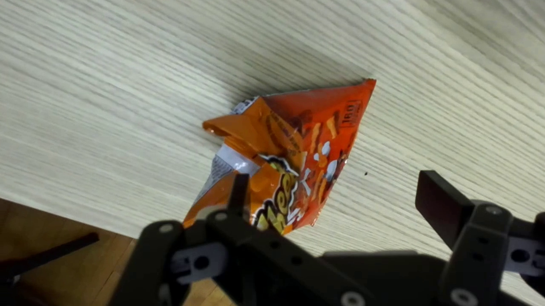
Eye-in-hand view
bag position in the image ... <294, 140>
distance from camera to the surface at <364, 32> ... 19 centimetres
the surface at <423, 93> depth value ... 21 centimetres
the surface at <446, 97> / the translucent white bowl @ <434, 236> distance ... No translucent white bowl visible
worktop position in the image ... <127, 106>
